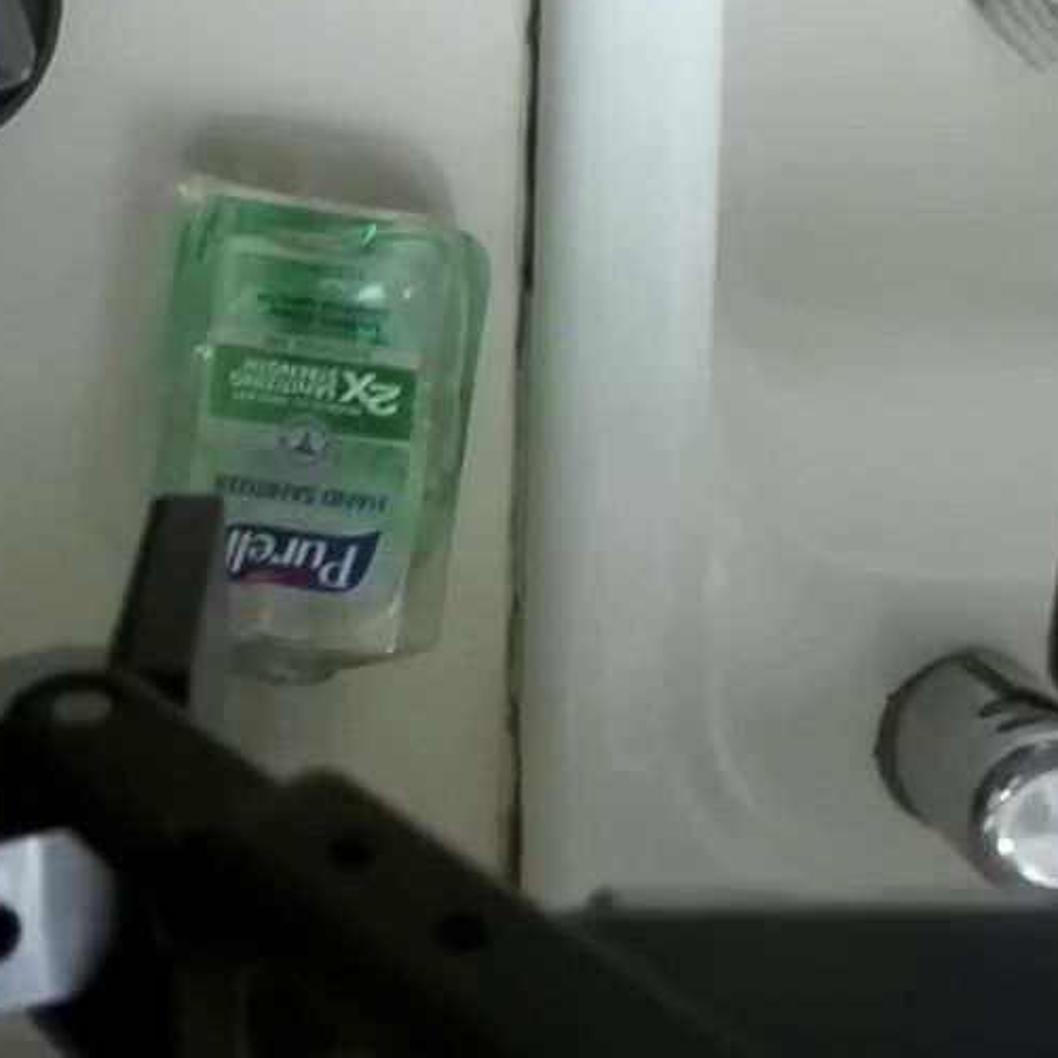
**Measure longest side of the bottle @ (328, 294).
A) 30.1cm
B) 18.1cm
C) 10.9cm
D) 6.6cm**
C

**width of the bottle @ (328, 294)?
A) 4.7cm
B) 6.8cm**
B

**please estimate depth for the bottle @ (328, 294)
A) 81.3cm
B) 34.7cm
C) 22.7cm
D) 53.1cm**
B

